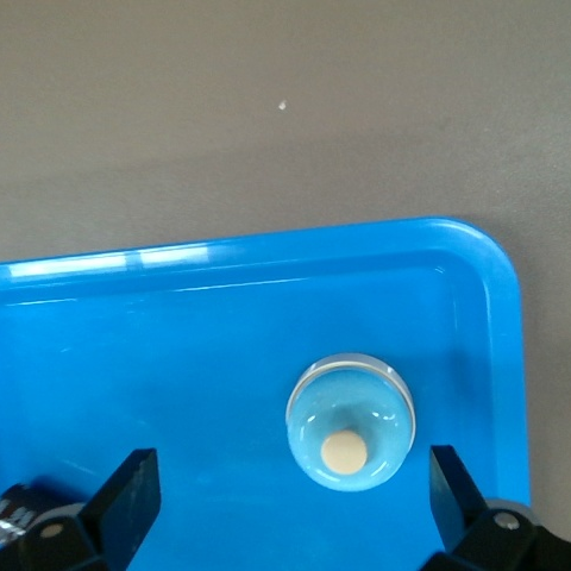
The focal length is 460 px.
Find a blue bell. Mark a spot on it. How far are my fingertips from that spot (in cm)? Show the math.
Where the fingertips would meet: pixel (293, 454), depth: about 16.4 cm
Blue bell: pixel (349, 424), depth: about 20.2 cm
Ahead = object depth - fingertip depth = 20.2 - 16.4 = 3.8 cm
Right of the fingertips: about 2.2 cm
Down from the fingertips: about 0.0 cm
Total distance = sqrt(ahead^2 + right^2 + down^2) = sqrt(3.8^2 + 2.2^2 + 0.0^2) = 4.4 cm
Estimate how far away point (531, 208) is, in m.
0.215
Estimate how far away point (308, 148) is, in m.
0.226
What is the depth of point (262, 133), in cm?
22.8
